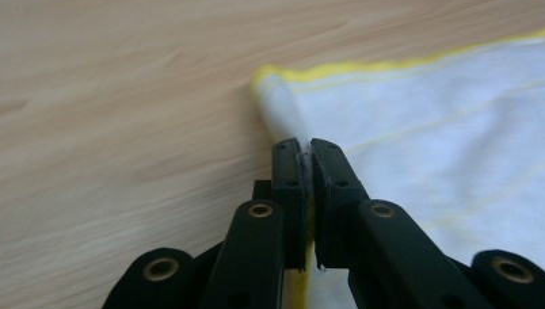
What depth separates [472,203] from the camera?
0.446ft

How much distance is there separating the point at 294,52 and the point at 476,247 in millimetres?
133

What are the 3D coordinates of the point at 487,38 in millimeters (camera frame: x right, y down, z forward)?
(150, -81, 201)

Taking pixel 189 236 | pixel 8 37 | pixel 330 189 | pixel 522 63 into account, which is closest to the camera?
pixel 330 189

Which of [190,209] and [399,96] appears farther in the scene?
[399,96]

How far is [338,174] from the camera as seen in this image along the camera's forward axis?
0.083 metres

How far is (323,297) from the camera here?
10.6 cm

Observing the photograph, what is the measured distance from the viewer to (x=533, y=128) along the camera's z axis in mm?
164

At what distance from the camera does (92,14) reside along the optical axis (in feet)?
0.544

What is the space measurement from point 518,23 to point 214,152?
0.245 m

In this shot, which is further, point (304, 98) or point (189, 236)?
point (304, 98)

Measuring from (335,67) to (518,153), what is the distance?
108 millimetres

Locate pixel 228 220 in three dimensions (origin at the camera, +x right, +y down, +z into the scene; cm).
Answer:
(-1.8, 2.7, 12.0)

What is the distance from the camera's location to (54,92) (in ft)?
0.454

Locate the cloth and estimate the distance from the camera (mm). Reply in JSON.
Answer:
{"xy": [449, 128], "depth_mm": 157}

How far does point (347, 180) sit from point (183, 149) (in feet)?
0.265

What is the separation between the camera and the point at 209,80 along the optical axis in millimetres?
153

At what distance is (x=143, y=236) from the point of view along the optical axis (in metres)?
0.113
